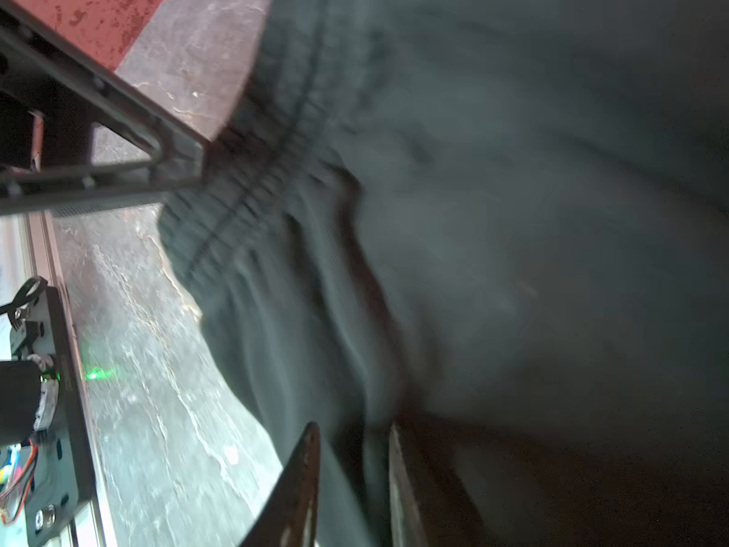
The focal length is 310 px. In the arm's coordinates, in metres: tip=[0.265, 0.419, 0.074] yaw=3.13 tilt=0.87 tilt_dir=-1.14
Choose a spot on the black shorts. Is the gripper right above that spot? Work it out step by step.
Black shorts: at (533, 238)
Spot straight below the gripper: (347, 441)
Error right in the image ≈ 0.058 m
Error up in the image ≈ 0.052 m
Image right, in the arm's axes = (cos(yaw), sin(yaw)) = (cos(3.13), sin(3.13)) = (-1.000, 0.012)
Image up, in the arm's axes = (-sin(yaw), cos(yaw)) = (-0.012, -1.000)
Move = error right * image right + error up * image up = 0.058 * (-1.000, 0.012) + 0.052 * (-0.012, -1.000) = (-0.059, -0.051) m
New position = tip + move = (0.265, 0.419) + (-0.059, -0.051) = (0.206, 0.368) m
Distance to move = sqrt((-0.059)^2 + (-0.051)^2) = 0.078 m
Lined up (within 0.02 m)? 0.078 >= 0.02, so no
